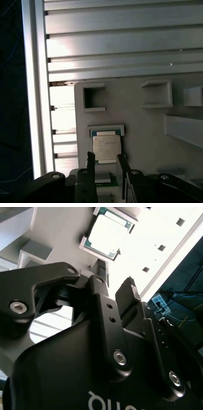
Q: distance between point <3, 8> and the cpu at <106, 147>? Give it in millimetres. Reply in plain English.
1301 mm or so.

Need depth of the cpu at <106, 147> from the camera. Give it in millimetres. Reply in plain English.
About 254 mm.

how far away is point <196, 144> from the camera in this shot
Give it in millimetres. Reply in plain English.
Maybe 184 mm.

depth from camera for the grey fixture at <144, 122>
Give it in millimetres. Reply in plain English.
It's about 271 mm away.

